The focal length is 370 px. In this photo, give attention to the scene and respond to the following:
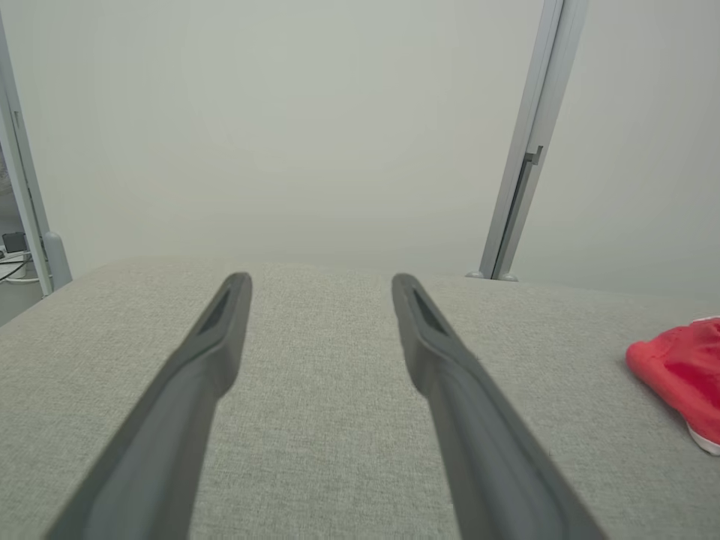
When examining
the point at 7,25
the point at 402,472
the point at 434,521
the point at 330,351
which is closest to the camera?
the point at 434,521

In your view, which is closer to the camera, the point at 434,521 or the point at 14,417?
the point at 434,521

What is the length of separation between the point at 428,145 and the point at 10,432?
66.9 cm

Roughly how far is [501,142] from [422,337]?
0.681 meters

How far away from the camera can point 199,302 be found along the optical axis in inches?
14.42

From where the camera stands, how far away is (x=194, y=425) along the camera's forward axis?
0.217 feet

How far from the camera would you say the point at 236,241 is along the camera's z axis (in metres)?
0.773

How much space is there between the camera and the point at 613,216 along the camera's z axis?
72.4 centimetres

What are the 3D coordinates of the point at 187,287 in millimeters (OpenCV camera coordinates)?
(-194, 20, 398)

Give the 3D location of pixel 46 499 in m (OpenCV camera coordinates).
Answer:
(-0.174, 0.128, 0.185)

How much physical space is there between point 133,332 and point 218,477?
0.574ft

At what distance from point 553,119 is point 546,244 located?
9.44 inches

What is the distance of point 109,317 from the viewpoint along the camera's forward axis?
33.8 cm

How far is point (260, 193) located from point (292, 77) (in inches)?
8.88

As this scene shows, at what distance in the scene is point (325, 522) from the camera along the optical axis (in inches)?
7.70

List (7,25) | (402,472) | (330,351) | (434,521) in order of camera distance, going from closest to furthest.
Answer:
(434,521), (402,472), (330,351), (7,25)

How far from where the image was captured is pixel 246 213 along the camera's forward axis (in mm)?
744

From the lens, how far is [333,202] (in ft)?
2.386

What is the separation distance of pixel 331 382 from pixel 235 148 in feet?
1.843

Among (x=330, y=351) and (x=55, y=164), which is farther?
(x=55, y=164)

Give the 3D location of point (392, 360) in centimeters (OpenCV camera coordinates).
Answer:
(2.7, 7.5, 30.9)

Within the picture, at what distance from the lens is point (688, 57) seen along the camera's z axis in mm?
599

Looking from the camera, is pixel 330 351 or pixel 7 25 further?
pixel 7 25
